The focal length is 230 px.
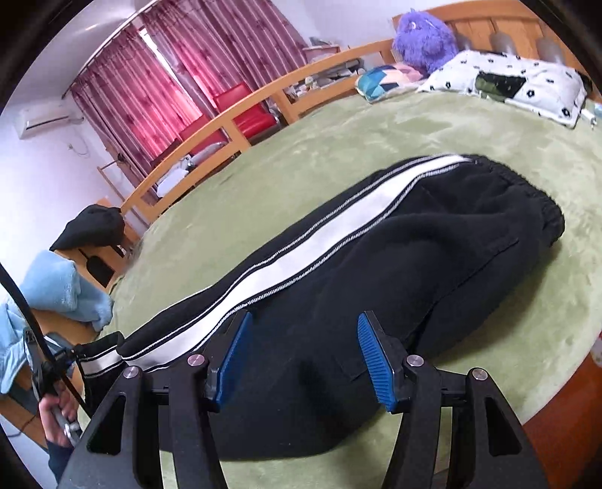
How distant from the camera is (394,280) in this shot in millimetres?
163

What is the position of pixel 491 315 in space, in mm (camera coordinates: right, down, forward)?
(163, 51, 150)

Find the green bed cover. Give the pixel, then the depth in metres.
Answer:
(263,187), 0.610 metres

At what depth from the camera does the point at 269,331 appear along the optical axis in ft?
0.783

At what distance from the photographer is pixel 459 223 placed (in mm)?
156

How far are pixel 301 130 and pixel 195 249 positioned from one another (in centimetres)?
62.7

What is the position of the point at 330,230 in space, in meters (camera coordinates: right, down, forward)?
(0.029, -0.030, 0.273)

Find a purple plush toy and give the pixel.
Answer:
[425,34]

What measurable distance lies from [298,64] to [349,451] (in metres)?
2.721

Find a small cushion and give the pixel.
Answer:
(380, 81)

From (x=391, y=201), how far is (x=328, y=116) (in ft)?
2.610

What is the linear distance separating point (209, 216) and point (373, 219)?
0.588m

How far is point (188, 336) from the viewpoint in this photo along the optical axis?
27.7 cm

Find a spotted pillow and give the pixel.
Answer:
[507, 82]

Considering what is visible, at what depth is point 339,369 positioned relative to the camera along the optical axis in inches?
5.98

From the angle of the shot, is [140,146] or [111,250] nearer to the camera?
[111,250]

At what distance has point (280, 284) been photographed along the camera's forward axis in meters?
0.275

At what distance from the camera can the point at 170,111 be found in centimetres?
172.4

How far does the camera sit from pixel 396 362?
74 millimetres

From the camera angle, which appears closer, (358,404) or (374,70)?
(358,404)

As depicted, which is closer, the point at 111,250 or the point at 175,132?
the point at 111,250
